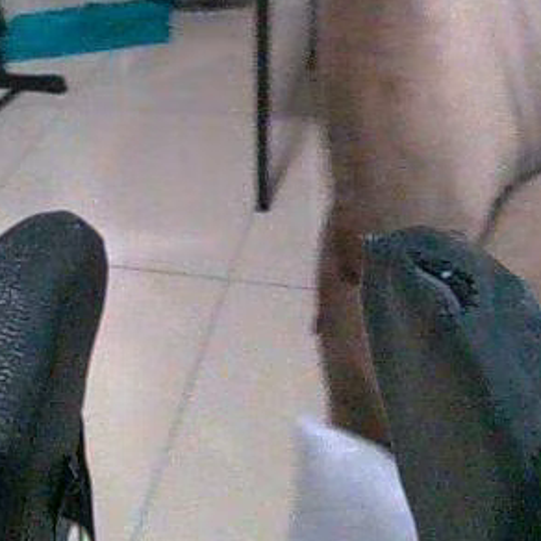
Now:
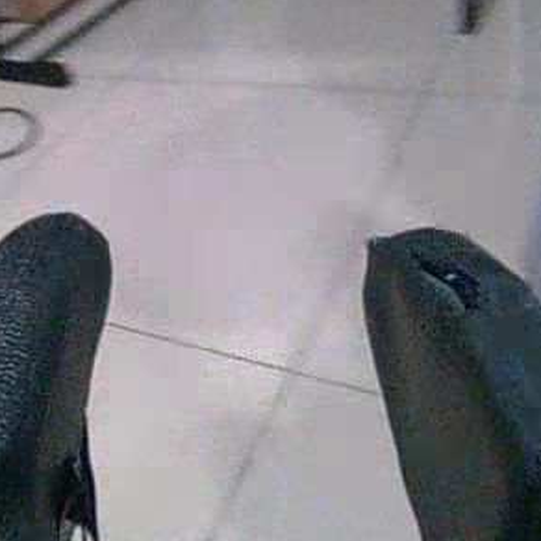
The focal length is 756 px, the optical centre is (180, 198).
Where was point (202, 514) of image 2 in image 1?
out of view
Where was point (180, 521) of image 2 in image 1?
out of view
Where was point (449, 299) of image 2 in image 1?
on the gripper
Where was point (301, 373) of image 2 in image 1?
out of view
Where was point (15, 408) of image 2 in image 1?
on the gripper
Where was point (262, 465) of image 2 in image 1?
out of view
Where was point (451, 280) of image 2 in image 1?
on the gripper
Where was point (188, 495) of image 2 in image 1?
out of view
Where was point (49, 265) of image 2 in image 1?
on the gripper
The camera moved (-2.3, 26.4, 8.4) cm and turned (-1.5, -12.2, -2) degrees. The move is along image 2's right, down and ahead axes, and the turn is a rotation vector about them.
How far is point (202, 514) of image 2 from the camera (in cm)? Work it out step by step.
Same point in image 1: out of view, so can't triangulate
Depth by eye: about 69.0 cm
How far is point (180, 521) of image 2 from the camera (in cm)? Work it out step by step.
Same point in image 1: out of view, so can't triangulate
Depth by eye: about 69.0 cm
